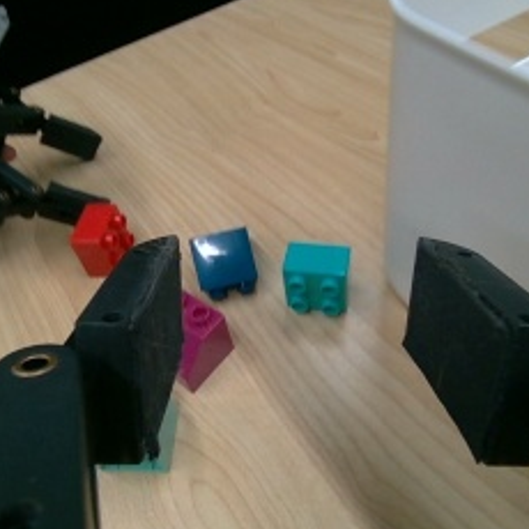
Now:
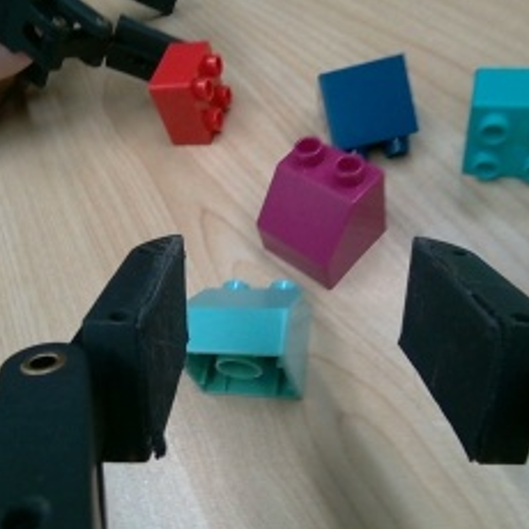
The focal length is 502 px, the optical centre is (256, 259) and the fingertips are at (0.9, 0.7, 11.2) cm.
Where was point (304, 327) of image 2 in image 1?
[174, 419]
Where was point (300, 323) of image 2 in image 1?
[172, 415]
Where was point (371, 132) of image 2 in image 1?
[226, 278]
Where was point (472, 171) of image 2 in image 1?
[292, 306]
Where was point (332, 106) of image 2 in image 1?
[199, 260]
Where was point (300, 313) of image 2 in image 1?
[173, 408]
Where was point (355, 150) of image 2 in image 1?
[217, 291]
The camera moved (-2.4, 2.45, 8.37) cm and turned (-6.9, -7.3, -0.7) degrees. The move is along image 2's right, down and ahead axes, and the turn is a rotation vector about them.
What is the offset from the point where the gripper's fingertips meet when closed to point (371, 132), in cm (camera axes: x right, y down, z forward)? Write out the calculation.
In image 1: (226, 278)
Lens distortion: small
Without the rotation = (226, 278) rotated by (6.9, 7.3, 0.7) degrees = (290, 217)
Parallax in y = 217 - 132 = 85 px
Pixels from centre = 217 - 259 = -42 px
Depth = (focal length × move down - pixels from centre × move ahead) / parallax = (502 × 2.45 - (-42) × 8.37) / 85 = (1229.9 - (-351.54)) / 85 = 1581.44 / 85 = 18.6 cm
Right of the camera = (x - centre x) × depth / focal length = (371 - 256) × 18.6 / 502 = 4.3 cm
Down from the camera = (y - centre y) × depth / focal length = (132 - 259) × 18.6 / 502 = -4.7 cm
From the fingertips = (right, down, depth) - fingertips = (4.3, -4.7, 18.6) - (0.9, 0.7, 11.2) = (3.4, -5.4, 7.4) cm
If I closed now, would that point be between the fingertips? no
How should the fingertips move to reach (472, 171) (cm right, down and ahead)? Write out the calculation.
In image 1: (292, 306)
Lens distortion: small
Without the rotation = (292, 306) rotated by (6.9, 7.3, 0.7) degrees = (357, 246)
Parallax in x = 357 - 472 = -115 px
Pixels from centre = 357 - 256 = 101 px
Depth = (focal length × move right - pixels from centre × move ahead) / parallax = (502 × (-2.4) - 101 × 8.37) / (-115) = (-1204.8 - 845.37) / (-115) = -2050.17 / (-115) = 17.8 cm
Right of the camera = (x - centre x) × depth / focal length = (472 - 256) × 17.8 / 502 = 7.7 cm
Down from the camera = (y - centre y) × depth / focal length = (171 - 259) × 17.8 / 502 = -3.1 cm
From the fingertips = (right, down, depth) - fingertips = (7.7, -3.1, 17.8) - (0.9, 0.7, 11.2) = (6.8, -3.8, 6.6) cm
If I closed now, would that point be between the fingertips? no
